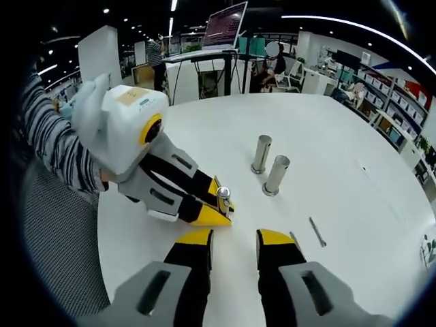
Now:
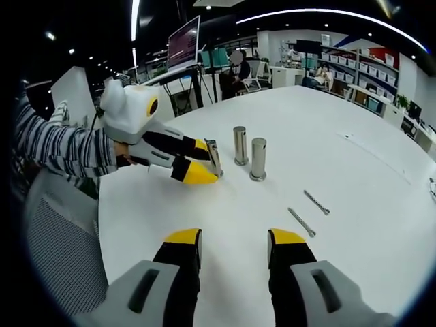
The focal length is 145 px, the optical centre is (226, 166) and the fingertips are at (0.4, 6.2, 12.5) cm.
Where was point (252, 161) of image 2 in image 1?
[269, 176]
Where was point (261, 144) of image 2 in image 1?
[284, 164]
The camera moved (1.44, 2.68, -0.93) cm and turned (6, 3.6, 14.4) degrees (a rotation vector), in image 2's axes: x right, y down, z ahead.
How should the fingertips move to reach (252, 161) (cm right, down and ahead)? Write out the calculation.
In image 1: (269, 176)
Lens distortion: small
Without the rotation = (269, 176) rotated by (-6, -3.6, -14.4) degrees = (263, 181)
Shift in y = 181 − 161 = 20 px
Pixels from centre = 181 − 166 = 15 px
Depth = (focal length × move down − pixels from centre × move ahead) / shift = (145 × 2.68 − 15 × (-0.93)) / 20 = (388.6 − (-13.95)) / 20 = 402.55 / 20 = 20.1 cm
Right of the camera = (x − centre x) × depth / focal length = (252 − 226) × 20.1 / 145 = 3.6 cm
Down from the camera = (y − centre y) × depth / focal length = (161 − 166) × 20.1 / 145 = -0.7 cm
From the fingertips = (right, down, depth) − fingertips = (3.6, -0.7, 20.1) − (0.4, 6.2, 12.5) = (3.2, -6.9, 7.6) cm
Between the fingers? no
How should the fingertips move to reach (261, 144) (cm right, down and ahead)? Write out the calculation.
In image 1: (284, 164)
Lens distortion: small
Without the rotation = (284, 164) rotated by (-6, -3.6, -14.4) degrees = (273, 166)
Shift in y = 166 − 144 = 22 px
Pixels from centre = 166 − 166 = 0 px
Depth = (focal length × move down − pixels from centre × move ahead) / shift = (145 × 2.68 − 0 × (-0.93)) / 22 = (388.6 − 0) / 22 = 388.6 / 22 = 17.7 cm
Right of the camera ≈ 4.4 cm
Down from the camera ≈ -2.8 cm
From the fingertips = (right, down, depth) − fingertips = (4.4, -2.8, 17.7) − (0.4, 6.2, 12.5) = (4.0, -9.0, 5.2) cm
Between the fingers? no
